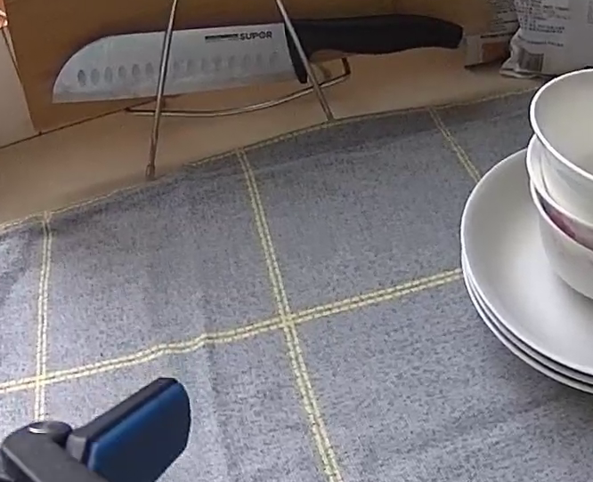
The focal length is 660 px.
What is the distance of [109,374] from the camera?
36.7 centimetres

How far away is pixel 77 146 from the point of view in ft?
1.772

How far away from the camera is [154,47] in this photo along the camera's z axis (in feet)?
1.456

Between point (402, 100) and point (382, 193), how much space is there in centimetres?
11.3

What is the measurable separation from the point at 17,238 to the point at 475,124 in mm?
351

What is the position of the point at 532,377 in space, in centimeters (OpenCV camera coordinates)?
(12.0, 7.2, 32.2)

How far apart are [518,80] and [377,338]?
0.931 feet

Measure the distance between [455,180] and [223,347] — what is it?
193 mm

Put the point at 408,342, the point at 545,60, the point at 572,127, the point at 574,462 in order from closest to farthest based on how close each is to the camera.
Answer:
the point at 574,462
the point at 572,127
the point at 408,342
the point at 545,60

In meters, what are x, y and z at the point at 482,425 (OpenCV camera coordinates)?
(0.089, 0.092, 0.309)

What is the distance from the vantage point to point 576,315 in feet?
1.077

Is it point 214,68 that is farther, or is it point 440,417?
point 214,68

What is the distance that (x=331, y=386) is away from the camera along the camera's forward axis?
13.45 inches

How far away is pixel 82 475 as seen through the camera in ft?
0.298

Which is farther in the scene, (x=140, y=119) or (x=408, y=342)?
(x=140, y=119)

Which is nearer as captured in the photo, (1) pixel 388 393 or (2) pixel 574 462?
(2) pixel 574 462

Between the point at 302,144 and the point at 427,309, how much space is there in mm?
178

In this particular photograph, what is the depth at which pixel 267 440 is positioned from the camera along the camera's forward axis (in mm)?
324

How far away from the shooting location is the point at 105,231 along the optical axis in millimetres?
452

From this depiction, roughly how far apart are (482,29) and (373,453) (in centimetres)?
33.6

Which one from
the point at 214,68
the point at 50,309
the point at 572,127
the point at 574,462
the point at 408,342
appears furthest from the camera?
the point at 214,68

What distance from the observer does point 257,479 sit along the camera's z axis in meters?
0.308

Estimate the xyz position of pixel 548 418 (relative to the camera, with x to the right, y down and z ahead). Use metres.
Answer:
(0.123, 0.089, 0.304)
